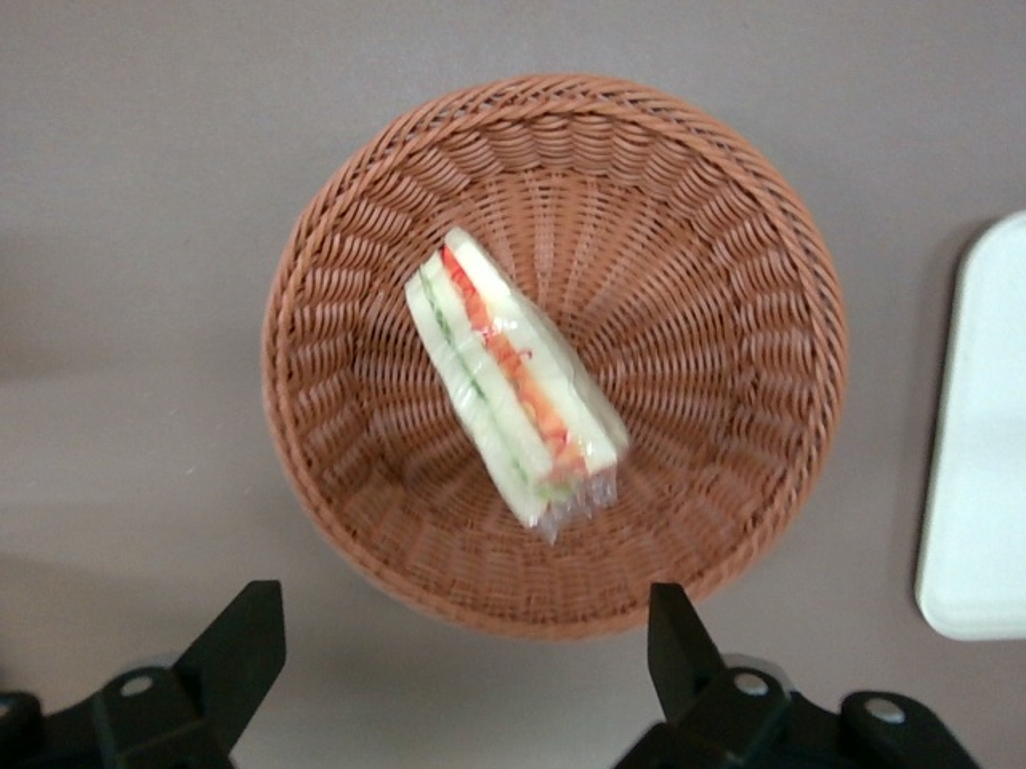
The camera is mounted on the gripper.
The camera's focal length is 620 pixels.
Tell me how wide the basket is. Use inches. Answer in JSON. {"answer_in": 11}
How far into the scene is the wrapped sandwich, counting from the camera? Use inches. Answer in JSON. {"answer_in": 10}
